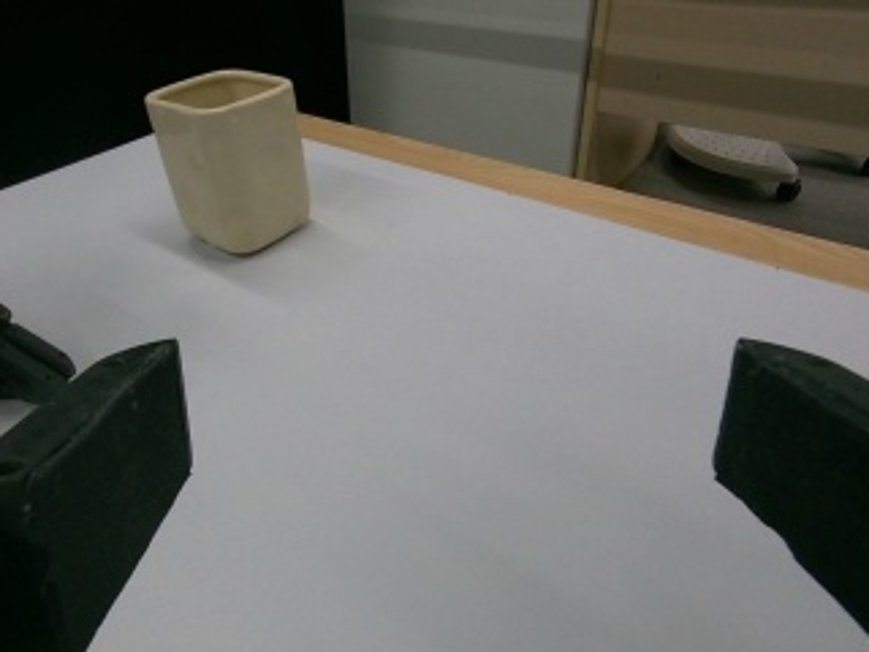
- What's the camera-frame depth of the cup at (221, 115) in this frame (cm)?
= 36.3
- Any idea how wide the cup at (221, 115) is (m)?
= 0.097
